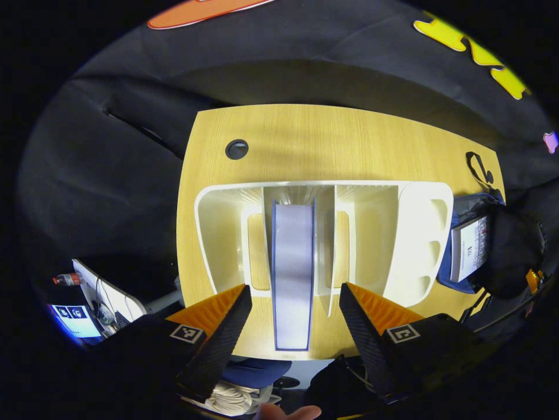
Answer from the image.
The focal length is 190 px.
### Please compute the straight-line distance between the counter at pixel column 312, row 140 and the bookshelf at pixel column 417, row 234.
Estimated: 12.0 inches.

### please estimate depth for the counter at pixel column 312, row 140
Approximately 15.1 inches.

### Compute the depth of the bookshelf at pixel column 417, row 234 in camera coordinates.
Approximately 7.7 inches.

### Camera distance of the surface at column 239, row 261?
I'd say 14.1 inches.

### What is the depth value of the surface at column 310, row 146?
15.0 inches or so.

